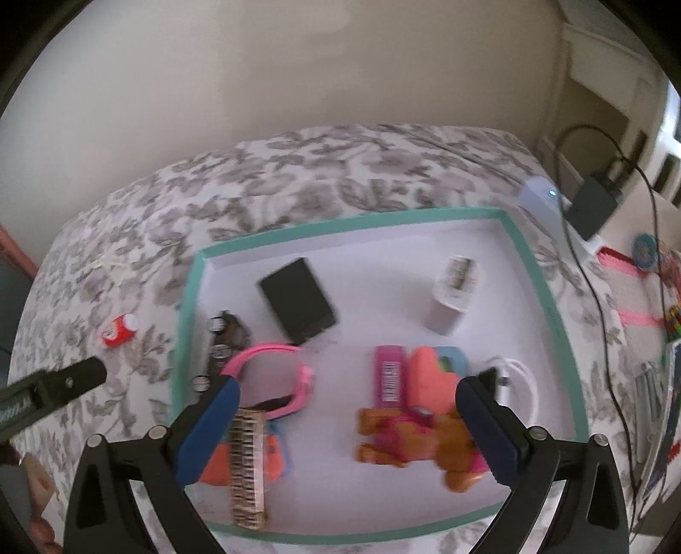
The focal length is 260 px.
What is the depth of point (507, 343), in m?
0.171
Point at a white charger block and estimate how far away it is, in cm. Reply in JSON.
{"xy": [537, 197], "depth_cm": 21.3}
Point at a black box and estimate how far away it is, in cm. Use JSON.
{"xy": [296, 298], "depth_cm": 17.7}
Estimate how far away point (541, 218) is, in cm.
22.1
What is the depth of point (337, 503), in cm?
13.3
